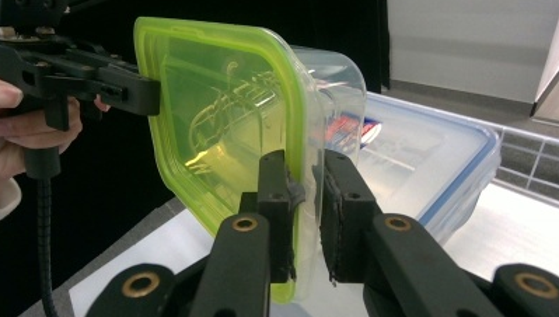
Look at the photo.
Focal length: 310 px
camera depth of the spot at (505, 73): 149.3 cm.
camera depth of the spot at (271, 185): 8.2 cm.
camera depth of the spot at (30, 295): 115.5 cm.
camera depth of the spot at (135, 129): 110.8 cm.
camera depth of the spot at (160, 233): 59.2 cm.
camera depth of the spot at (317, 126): 9.0 cm.
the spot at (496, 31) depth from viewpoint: 139.5 cm.
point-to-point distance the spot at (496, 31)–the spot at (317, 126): 173.4 cm.
